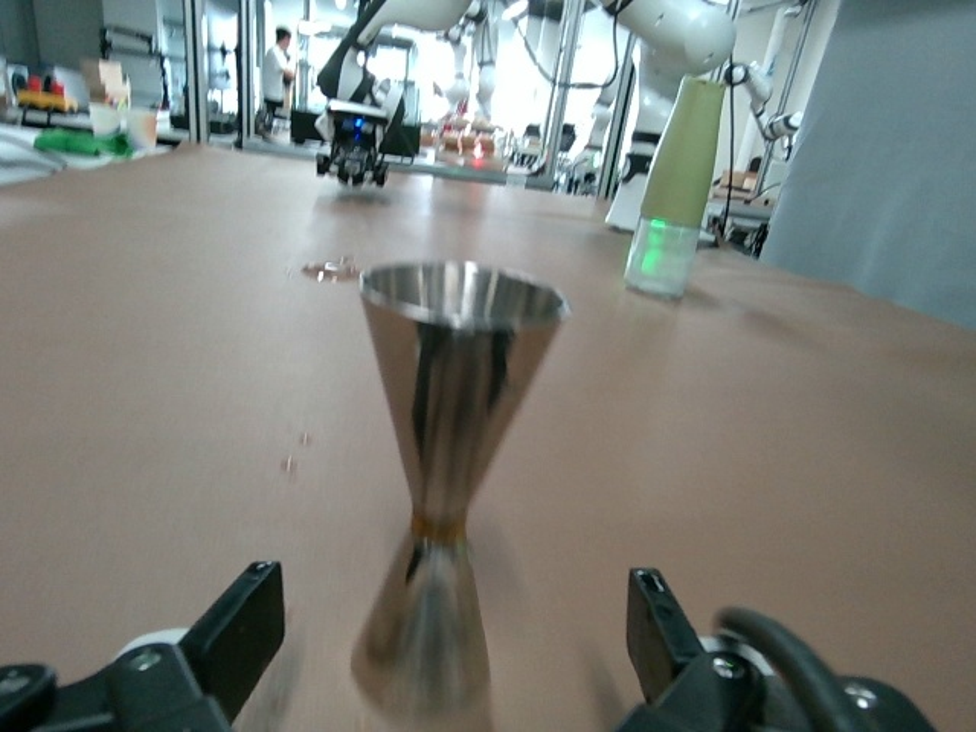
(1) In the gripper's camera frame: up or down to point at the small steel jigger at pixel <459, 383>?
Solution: Up.
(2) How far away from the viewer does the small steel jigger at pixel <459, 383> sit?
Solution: 16.1 cm.
